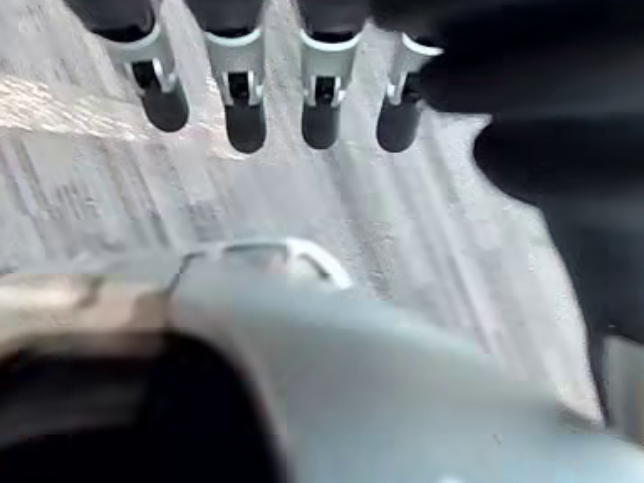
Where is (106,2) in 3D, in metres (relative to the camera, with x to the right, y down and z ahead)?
(-0.041, -0.046, 0.094)

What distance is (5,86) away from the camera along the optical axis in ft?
1.73

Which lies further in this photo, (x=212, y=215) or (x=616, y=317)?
(x=212, y=215)

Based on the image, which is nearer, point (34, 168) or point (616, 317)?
point (616, 317)

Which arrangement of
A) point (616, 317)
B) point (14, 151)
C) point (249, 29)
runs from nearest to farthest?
1. point (616, 317)
2. point (249, 29)
3. point (14, 151)

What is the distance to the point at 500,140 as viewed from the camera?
0.07 m

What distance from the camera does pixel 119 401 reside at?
0.364ft

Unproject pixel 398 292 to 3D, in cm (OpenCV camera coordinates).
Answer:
(9.1, 6.1, 61.8)

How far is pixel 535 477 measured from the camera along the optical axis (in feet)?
0.27

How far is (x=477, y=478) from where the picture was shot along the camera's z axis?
0.273 ft

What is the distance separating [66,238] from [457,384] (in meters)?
0.54

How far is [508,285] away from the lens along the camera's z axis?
0.65 meters

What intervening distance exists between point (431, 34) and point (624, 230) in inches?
1.36

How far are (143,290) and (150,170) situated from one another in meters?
0.46

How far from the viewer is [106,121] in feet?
1.80

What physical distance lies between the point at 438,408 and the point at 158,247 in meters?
0.51

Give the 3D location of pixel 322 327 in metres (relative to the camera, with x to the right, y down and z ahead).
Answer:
(0.000, 0.015, 0.091)

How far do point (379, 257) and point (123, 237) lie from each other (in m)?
0.30

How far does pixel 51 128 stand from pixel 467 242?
50.0 cm

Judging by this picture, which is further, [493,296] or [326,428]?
[493,296]

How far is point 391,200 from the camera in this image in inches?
24.14

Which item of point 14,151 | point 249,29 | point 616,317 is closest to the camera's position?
point 616,317

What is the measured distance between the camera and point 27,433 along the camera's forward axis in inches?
5.08
